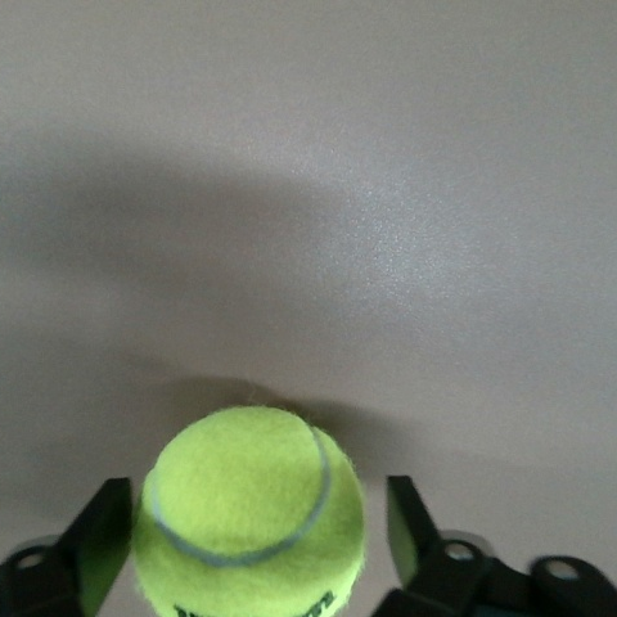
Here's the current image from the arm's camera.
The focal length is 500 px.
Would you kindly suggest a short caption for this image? Tennis ball between black gripper jaws
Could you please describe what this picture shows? A bright yellow-green tennis ball with a grey curved seam sits between the two black jaws of a gripper, against a plain grey surface with soft shadows.
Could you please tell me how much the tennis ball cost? I'm sorry, but I can't tell its price from a photo.
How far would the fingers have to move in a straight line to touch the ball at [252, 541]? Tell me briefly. Distance from the fingertips to the ball at [252, 541]: 4.6 cm.
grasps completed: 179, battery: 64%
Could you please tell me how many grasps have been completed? 179 grasps have been completed.
